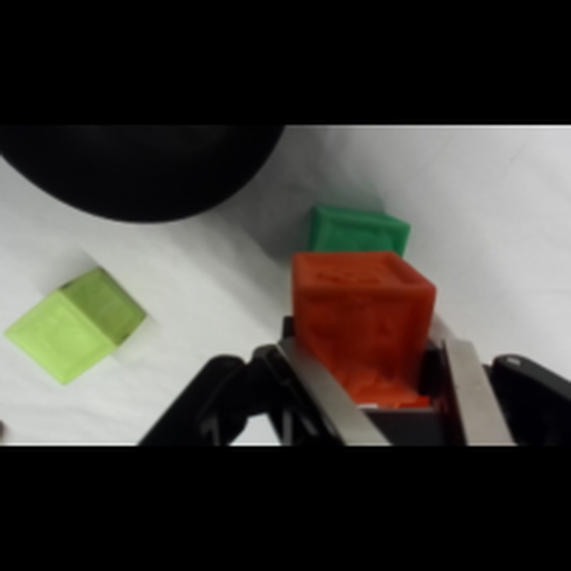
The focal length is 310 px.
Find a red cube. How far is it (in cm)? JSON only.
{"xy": [360, 319], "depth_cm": 11.7}
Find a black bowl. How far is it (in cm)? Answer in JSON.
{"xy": [141, 166], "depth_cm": 21.4}
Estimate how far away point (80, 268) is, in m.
0.248
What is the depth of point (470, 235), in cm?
24.2
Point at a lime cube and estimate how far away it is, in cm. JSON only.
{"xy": [77, 327], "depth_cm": 21.0}
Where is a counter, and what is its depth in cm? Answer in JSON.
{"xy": [485, 192], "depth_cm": 23.1}
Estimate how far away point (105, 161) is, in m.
0.205
